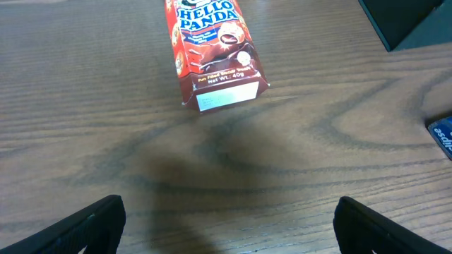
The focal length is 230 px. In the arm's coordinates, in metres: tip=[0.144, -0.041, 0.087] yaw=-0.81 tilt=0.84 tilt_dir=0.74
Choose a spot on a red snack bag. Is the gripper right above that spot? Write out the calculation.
Red snack bag: at (219, 67)
Spot straight below the gripper: (222, 213)
Error right in the image ≈ -0.006 m
Error up in the image ≈ 0.114 m
Image right, in the arm's axes = (cos(yaw), sin(yaw)) = (cos(-0.81), sin(-0.81)) = (0.689, -0.724)
Image up, in the arm's axes = (-sin(yaw), cos(yaw)) = (0.724, 0.689)
Move = error right * image right + error up * image up = -0.006 * (0.689, -0.724) + 0.114 * (0.724, 0.689) = (0.078, 0.083) m
Goal = tip + move = (0.144, -0.041) + (0.078, 0.083) = (0.222, 0.042) m
Length of the move = sqrt(0.078^2 + 0.083^2) = 0.114 m
Lined up (within 0.02 m)? 0.114 >= 0.02, so no
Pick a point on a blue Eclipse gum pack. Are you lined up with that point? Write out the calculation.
Blue Eclipse gum pack: at (440, 128)
Spot straight below the gripper: (222, 213)
Error right in the image ≈ 0.203 m
Error up in the image ≈ 0.078 m
Image right, in the arm's axes = (cos(yaw), sin(yaw)) = (cos(-0.81), sin(-0.81)) = (0.689, -0.724)
Image up, in the arm's axes = (-sin(yaw), cos(yaw)) = (0.724, 0.689)
Move = error right * image right + error up * image up = 0.203 * (0.689, -0.724) + 0.078 * (0.724, 0.689) = (0.196, -0.093) m
Goal = tip + move = (0.144, -0.041) + (0.196, -0.093) = (0.340, -0.134) m
Length of the move = sqrt(0.196^2 + (-0.093)^2) = 0.217 m
Lined up (within 0.02 m)? 0.217 >= 0.02, so no
